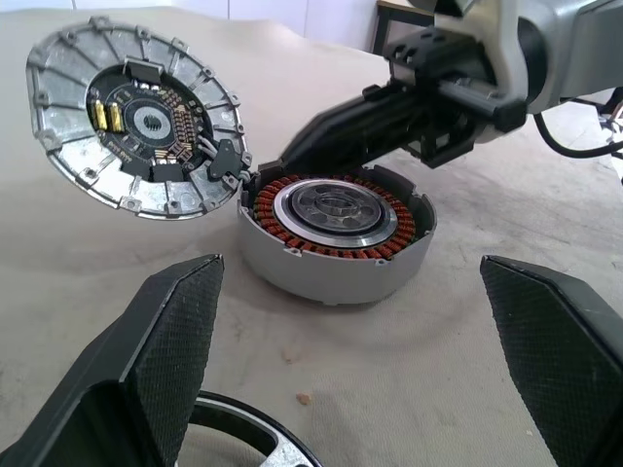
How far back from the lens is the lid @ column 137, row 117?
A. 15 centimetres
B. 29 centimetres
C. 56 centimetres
A
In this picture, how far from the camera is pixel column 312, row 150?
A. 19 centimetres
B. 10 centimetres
A
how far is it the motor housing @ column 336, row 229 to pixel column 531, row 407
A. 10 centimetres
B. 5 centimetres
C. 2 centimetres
A
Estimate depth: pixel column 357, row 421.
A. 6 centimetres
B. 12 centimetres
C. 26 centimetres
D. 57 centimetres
B
